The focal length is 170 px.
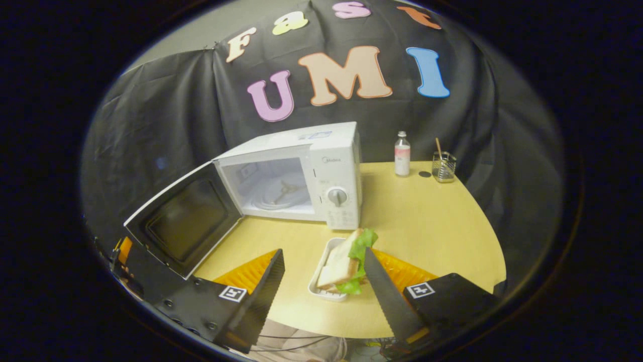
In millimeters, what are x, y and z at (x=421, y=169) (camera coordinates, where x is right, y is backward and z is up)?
(430, -625, 77)

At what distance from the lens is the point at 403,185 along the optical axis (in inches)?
21.51

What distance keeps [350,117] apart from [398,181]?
0.37 m

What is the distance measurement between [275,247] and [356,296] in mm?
246

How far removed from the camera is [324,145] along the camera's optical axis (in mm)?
293

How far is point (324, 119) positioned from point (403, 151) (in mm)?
386

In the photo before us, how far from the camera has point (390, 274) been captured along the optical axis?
0.09m

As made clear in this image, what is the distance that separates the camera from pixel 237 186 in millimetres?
489

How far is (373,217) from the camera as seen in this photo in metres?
0.43

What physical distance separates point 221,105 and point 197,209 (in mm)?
878

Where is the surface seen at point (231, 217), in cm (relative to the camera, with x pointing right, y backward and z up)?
(-29.9, -45.7, -12.1)

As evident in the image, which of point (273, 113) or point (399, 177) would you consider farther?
point (273, 113)

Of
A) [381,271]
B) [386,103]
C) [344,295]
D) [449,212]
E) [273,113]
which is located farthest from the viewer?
[273,113]

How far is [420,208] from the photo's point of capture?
411mm

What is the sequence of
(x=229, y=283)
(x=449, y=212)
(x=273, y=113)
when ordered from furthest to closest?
(x=273, y=113)
(x=449, y=212)
(x=229, y=283)

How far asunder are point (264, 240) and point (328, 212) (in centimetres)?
20.6

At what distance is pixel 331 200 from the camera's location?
13.83 inches

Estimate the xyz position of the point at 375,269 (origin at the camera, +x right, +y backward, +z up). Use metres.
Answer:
(0.039, -0.105, -0.074)

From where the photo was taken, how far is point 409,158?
22.22 inches

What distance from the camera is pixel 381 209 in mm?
452

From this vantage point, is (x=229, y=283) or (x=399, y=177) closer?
(x=229, y=283)

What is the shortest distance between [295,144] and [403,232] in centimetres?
34.6

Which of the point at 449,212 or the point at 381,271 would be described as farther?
the point at 449,212
